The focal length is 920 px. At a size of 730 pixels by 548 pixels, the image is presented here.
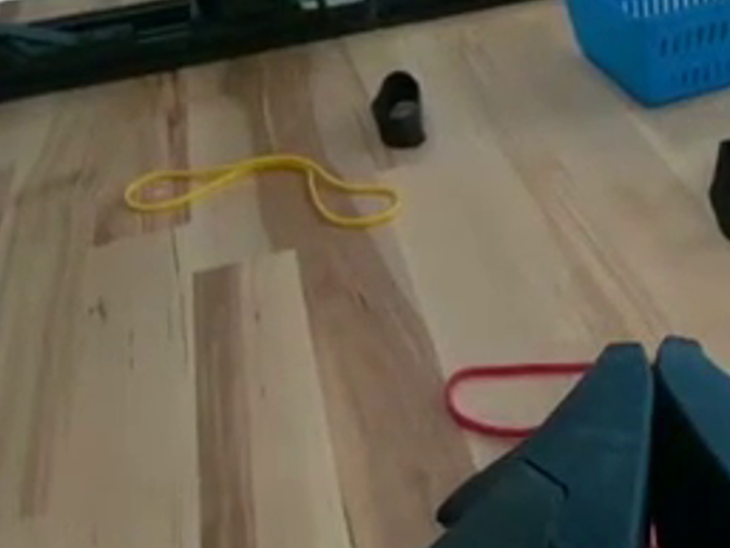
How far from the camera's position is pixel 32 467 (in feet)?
1.15

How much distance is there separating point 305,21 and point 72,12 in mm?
201

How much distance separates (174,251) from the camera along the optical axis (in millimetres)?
441

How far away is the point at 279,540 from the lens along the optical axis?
0.992 feet

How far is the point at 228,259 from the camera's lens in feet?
1.40

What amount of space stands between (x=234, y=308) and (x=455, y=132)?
155 millimetres

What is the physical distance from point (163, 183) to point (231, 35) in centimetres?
14.6

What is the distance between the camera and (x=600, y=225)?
1.301ft

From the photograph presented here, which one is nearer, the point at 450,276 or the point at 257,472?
the point at 257,472

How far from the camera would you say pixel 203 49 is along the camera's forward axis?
0.60 meters

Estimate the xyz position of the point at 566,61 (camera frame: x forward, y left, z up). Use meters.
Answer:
(0.526, -0.118, 0.125)

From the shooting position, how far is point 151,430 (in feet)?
1.16

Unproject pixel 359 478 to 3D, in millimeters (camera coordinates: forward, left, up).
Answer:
(315, 0, -67)

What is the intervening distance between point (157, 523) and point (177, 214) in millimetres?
183

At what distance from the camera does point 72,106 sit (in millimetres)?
579

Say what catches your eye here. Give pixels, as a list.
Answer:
- red band (515, 393)

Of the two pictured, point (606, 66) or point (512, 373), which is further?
point (606, 66)

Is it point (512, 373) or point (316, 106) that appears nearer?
point (512, 373)
